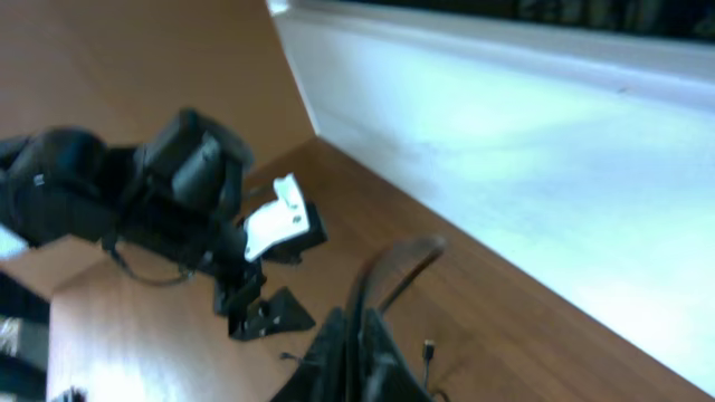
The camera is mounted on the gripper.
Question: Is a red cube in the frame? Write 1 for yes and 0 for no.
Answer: 0

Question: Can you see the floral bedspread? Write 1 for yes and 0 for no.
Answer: 0

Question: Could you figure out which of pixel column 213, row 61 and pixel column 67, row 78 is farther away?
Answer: Pixel column 213, row 61

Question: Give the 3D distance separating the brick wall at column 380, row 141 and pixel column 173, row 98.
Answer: Brick wall not visible

